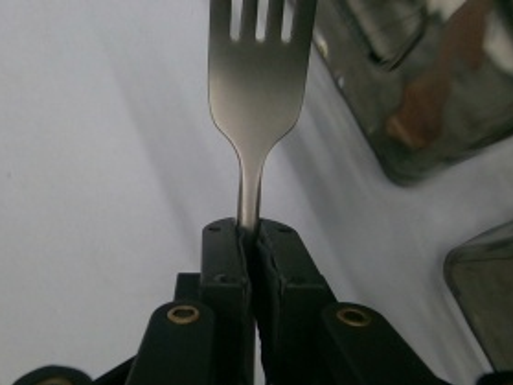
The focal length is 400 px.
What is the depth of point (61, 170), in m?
0.156
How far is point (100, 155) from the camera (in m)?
0.157
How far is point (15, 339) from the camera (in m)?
0.146
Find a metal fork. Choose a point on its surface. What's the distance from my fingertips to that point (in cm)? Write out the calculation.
Where the fingertips would meet: pixel (237, 244), depth ≈ 11.2 cm
Metal fork: pixel (258, 69), depth ≈ 9.4 cm
Forward = object depth - fingertip depth = 9.4 - 11.2 = -1.8 cm
Right of the fingertips ≈ 0.4 cm
Down from the fingertips ≈ -4.2 cm
Total distance = √(forward² + right² + down²) = √((-1.8)² + 0.4² + (-4.2)²) = 4.6 cm
